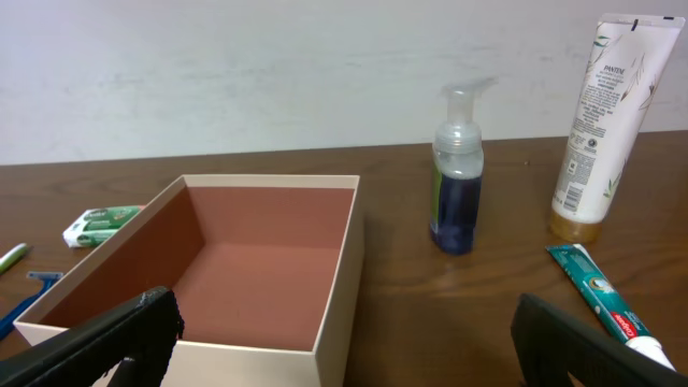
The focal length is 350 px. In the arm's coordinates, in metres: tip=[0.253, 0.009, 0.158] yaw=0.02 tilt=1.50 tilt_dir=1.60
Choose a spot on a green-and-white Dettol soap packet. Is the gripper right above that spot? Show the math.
Green-and-white Dettol soap packet: at (99, 224)
Spot straight below the gripper: below the image
Offset right in the image ≈ -0.307 m
Offset up in the image ≈ 0.271 m
Image right, in the arm's axes = (cos(yaw), sin(yaw)) = (cos(0.02), sin(0.02)) = (1.000, 0.020)
Image up, in the arm's axes = (-sin(yaw), cos(yaw)) = (-0.020, 1.000)
Move = offset right · image right + offset up · image up = -0.307 · (1.000, 0.020) + 0.271 · (-0.020, 1.000) = (-0.312, 0.265) m
New position = tip + move = (0.253, 0.009) + (-0.312, 0.265) = (-0.059, 0.274) m
Length of the move = √((-0.312)² + 0.265²) = 0.409 m
Lined up (within 0.02 m)? 0.409 ≥ 0.02, so no
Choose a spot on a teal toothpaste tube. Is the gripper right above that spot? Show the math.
Teal toothpaste tube: at (621, 323)
Spot straight below the gripper: below the image
Offset right in the image ≈ 0.187 m
Offset up in the image ≈ 0.111 m
Image right, in the arm's axes = (cos(yaw), sin(yaw)) = (cos(0.02), sin(0.02)) = (1.000, 0.020)
Image up, in the arm's axes = (-sin(yaw), cos(yaw)) = (-0.020, 1.000)
Move = offset right · image right + offset up · image up = 0.187 · (1.000, 0.020) + 0.111 · (-0.020, 1.000) = (0.185, 0.115) m
New position = tip + move = (0.253, 0.009) + (0.185, 0.115) = (0.438, 0.124) m
Length of the move = √(0.185² + 0.115²) = 0.218 m
Lined up (within 0.02 m)? 0.218 ≥ 0.02, so no
